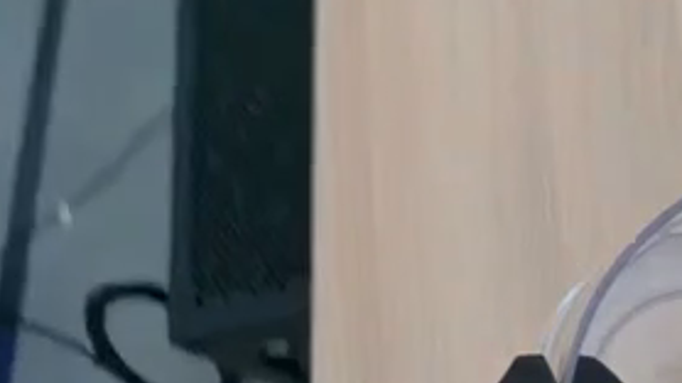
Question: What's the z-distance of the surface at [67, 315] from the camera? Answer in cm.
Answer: The depth is 163.1 cm.

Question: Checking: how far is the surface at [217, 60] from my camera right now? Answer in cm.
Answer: It's 97.2 cm away.

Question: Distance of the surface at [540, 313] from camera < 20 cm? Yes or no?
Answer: no

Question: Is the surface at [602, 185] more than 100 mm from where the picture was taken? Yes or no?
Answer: yes

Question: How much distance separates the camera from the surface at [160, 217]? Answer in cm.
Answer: The surface at [160, 217] sits about 162.7 cm away.

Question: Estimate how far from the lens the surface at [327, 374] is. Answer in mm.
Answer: Depth: 286 mm.

